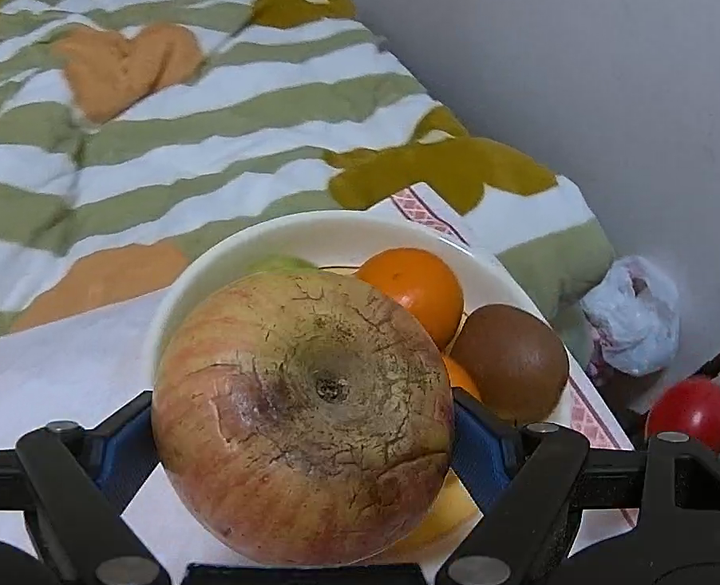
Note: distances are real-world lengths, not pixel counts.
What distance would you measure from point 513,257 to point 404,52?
714 millimetres

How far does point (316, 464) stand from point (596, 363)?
73.5cm

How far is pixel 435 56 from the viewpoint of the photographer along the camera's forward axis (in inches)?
40.11

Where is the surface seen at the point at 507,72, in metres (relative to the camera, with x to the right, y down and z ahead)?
(0.238, -0.343, 0.879)

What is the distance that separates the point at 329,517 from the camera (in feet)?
0.361

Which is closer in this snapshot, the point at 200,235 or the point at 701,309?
the point at 200,235

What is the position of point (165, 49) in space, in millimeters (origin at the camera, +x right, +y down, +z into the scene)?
(-272, -345, 767)

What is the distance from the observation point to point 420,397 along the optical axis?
123 millimetres

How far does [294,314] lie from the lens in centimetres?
12.4

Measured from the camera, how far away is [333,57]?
0.820 metres

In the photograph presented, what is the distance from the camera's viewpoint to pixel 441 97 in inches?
41.13

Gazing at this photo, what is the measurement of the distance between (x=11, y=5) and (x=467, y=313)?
3.271 ft

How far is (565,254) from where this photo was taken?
0.542m

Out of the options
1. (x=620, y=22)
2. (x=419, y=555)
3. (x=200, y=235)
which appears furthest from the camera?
(x=620, y=22)

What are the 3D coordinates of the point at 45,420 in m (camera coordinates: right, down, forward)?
(-0.151, 0.064, 0.258)

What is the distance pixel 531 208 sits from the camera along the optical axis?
1.778ft

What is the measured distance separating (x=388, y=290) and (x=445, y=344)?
0.126 feet

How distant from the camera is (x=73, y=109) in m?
0.655

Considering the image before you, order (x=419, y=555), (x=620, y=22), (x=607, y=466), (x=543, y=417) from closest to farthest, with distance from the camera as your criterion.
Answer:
1. (x=607, y=466)
2. (x=419, y=555)
3. (x=543, y=417)
4. (x=620, y=22)

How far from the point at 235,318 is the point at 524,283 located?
1.457 ft

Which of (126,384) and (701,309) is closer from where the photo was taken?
(126,384)

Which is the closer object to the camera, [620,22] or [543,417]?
[543,417]

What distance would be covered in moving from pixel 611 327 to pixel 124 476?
2.370 feet
